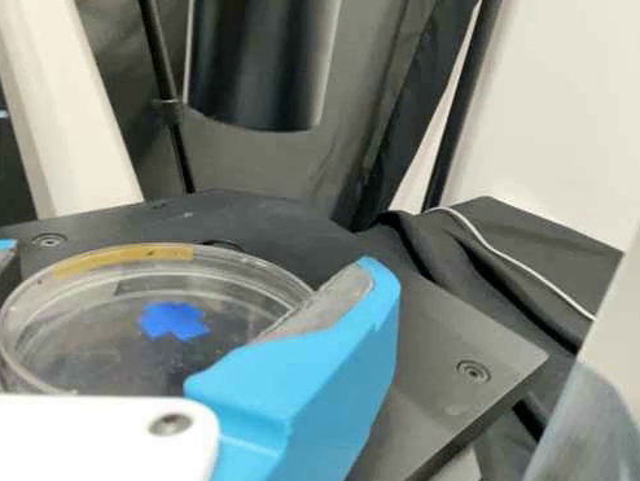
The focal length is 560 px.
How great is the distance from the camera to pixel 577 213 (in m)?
0.92

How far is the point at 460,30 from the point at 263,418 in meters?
0.97

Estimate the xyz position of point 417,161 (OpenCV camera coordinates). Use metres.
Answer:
(0.190, -0.154, 1.079)

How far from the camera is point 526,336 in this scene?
62.2cm

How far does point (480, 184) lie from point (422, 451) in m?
0.91

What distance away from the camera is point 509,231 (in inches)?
33.94

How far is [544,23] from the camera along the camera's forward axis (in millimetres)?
891

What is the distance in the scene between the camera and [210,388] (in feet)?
0.25

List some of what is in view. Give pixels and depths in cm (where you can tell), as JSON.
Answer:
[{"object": "black microscope stage", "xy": [433, 406], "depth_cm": 19.4}, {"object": "clear petri dish", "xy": [90, 354]}]

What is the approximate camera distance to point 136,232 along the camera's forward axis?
0.837ft

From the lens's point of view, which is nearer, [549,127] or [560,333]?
[560,333]

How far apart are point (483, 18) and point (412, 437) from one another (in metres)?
0.86

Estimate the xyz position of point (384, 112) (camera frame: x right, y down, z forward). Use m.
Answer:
(0.120, -0.241, 1.043)

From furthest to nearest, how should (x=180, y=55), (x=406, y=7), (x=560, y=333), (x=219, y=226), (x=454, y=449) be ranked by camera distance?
(x=406, y=7) → (x=180, y=55) → (x=560, y=333) → (x=219, y=226) → (x=454, y=449)

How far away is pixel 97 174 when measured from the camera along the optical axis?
287 mm

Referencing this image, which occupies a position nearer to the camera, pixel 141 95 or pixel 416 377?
pixel 416 377

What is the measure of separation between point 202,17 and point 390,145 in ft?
3.01

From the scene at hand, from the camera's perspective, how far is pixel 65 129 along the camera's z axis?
28.4cm
